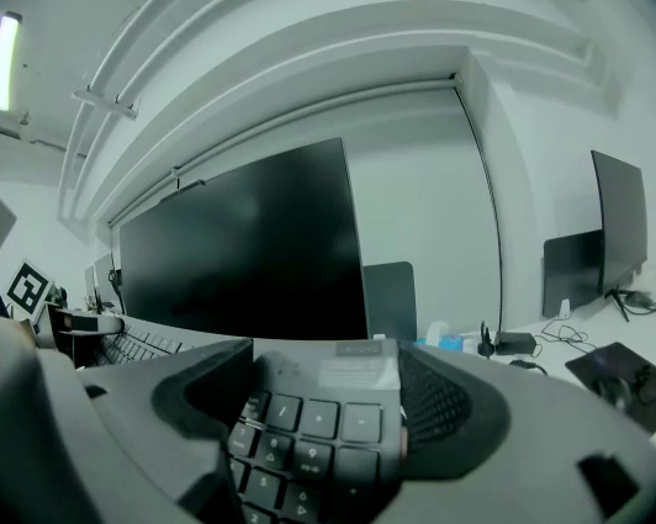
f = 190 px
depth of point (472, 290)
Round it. The depth is 0.68 m.
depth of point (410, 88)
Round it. The depth is 0.62 m.
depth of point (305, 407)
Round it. The depth is 0.07 m.
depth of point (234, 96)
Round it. The depth is 0.64 m.
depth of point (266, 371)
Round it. The depth is 0.09 m.
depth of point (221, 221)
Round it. The depth is 0.23 m.
